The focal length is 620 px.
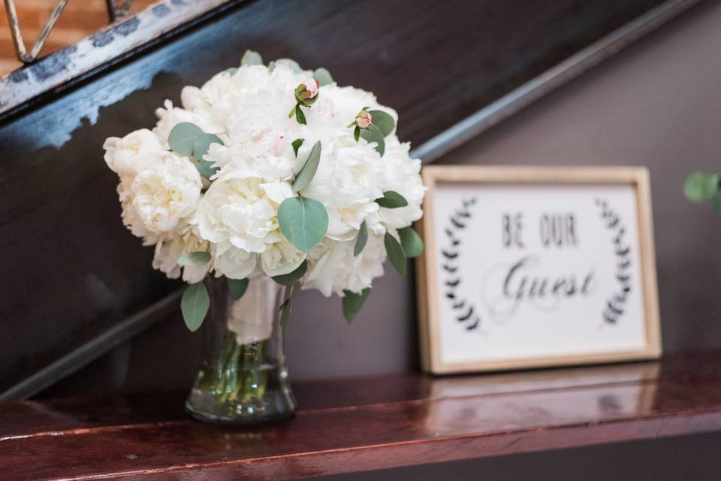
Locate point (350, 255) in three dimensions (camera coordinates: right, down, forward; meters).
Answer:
(-0.01, 0.02, 0.68)

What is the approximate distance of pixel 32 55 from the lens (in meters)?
0.76

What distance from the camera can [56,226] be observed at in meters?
0.79

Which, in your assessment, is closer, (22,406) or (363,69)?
(22,406)

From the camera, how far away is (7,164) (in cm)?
76

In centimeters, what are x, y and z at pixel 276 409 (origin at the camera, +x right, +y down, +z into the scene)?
(-10, 20, 74)

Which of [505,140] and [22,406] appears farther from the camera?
[505,140]

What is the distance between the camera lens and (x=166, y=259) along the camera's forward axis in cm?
69

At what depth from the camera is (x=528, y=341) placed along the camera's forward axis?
1.03 metres

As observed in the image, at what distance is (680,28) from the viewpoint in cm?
121

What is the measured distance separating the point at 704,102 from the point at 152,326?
1100 millimetres

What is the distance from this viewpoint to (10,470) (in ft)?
1.86

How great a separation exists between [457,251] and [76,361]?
0.58 meters

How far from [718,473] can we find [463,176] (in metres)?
0.77

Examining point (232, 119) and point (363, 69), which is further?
point (363, 69)

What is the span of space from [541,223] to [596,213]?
0.36 ft

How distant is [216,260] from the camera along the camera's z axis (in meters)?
0.63

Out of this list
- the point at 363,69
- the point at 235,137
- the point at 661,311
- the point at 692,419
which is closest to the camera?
the point at 235,137

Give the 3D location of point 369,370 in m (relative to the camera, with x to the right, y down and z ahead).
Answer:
(0.02, 0.21, 1.01)

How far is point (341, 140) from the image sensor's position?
64 cm

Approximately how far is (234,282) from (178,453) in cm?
18

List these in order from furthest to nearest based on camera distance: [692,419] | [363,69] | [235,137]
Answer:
[363,69] → [692,419] → [235,137]

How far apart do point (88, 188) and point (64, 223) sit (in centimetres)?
5
